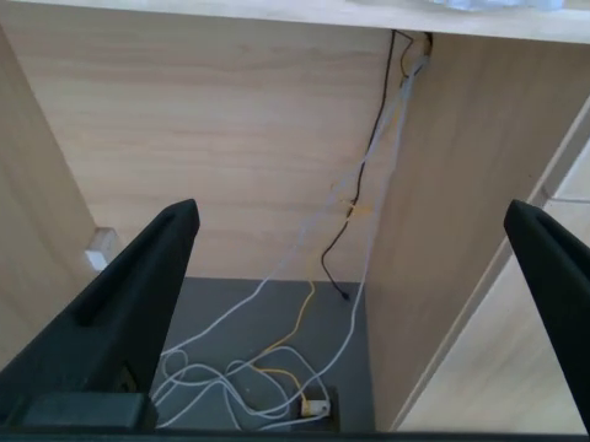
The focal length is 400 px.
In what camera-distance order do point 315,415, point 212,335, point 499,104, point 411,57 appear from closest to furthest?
point 499,104 → point 411,57 → point 315,415 → point 212,335

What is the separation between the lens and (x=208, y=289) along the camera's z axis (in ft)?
3.774

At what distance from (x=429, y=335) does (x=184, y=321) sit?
714 mm

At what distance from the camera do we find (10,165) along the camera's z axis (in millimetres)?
756

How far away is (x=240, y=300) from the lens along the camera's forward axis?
1.130 m

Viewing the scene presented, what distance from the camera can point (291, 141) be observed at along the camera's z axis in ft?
2.759

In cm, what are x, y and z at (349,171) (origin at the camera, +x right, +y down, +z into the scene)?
(12.2, -10.7, 88.3)

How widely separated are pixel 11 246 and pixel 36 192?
4.67 inches

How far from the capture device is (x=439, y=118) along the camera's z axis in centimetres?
58.5

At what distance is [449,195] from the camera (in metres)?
0.533

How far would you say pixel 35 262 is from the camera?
0.825 m

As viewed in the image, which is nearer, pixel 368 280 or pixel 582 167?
pixel 582 167

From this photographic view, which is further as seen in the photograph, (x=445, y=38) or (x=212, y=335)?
(x=212, y=335)

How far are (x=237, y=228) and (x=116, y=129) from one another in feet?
1.164

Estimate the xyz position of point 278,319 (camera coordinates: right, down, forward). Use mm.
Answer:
(-43, 271, 1090)

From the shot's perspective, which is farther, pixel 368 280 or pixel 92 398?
pixel 368 280

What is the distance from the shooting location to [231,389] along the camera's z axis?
98.0 cm

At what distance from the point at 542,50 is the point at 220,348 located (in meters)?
0.945

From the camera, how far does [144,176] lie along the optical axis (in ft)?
3.066

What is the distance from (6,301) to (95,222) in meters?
0.314

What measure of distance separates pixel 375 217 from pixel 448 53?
0.468m

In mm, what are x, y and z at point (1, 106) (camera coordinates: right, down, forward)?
(-498, -196, 729)

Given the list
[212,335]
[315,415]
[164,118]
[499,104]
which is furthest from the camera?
[212,335]
